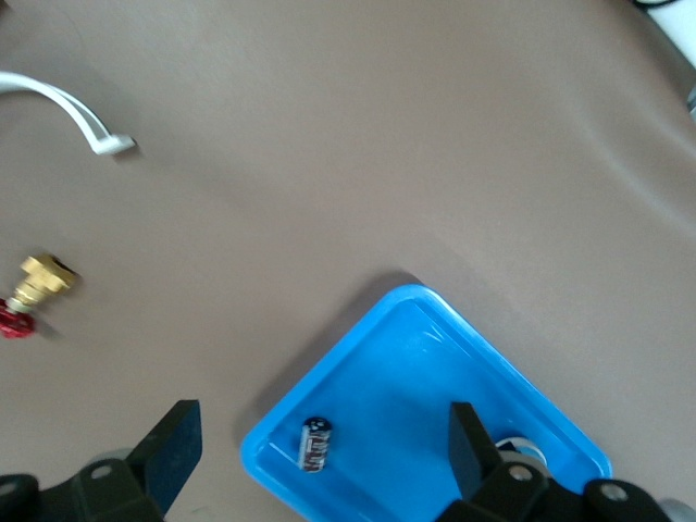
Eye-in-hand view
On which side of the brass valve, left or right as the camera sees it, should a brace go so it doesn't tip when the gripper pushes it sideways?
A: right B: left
B
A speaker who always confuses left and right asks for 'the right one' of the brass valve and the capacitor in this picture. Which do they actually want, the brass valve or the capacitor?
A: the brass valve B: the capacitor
A
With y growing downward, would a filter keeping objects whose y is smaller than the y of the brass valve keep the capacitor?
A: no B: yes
A
